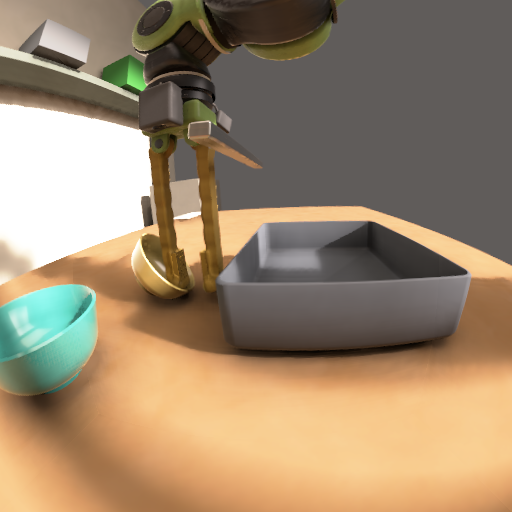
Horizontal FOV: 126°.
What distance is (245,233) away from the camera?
54.9 cm

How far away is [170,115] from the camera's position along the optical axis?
0.142 metres

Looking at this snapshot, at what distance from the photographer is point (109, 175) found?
107.9 cm

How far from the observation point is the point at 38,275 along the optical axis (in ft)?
1.075

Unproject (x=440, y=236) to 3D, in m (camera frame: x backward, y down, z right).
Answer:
(-0.412, -0.044, 0.418)

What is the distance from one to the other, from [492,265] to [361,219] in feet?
1.551

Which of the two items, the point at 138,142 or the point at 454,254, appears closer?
the point at 454,254

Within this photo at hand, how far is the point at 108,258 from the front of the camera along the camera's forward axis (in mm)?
414

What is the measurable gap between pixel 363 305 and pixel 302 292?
34mm

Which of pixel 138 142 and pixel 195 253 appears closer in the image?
pixel 195 253

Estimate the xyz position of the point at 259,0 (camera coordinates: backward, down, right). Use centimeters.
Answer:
(-8.8, -17.1, 0.2)

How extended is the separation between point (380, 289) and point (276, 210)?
0.989 metres

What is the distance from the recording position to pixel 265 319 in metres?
0.123

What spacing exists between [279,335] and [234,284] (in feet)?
0.126

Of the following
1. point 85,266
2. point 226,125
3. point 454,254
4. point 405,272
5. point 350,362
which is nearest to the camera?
point 350,362

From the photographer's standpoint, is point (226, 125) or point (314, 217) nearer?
point (226, 125)

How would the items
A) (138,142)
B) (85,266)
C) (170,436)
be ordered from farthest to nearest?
(138,142) > (85,266) > (170,436)

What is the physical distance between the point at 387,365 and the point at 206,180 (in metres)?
0.193

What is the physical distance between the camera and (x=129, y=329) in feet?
0.558

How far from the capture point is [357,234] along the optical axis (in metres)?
0.310

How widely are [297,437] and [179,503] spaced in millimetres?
58

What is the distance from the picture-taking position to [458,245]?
0.335 m

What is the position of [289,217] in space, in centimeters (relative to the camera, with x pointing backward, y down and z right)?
(-79.0, -13.3, 11.5)
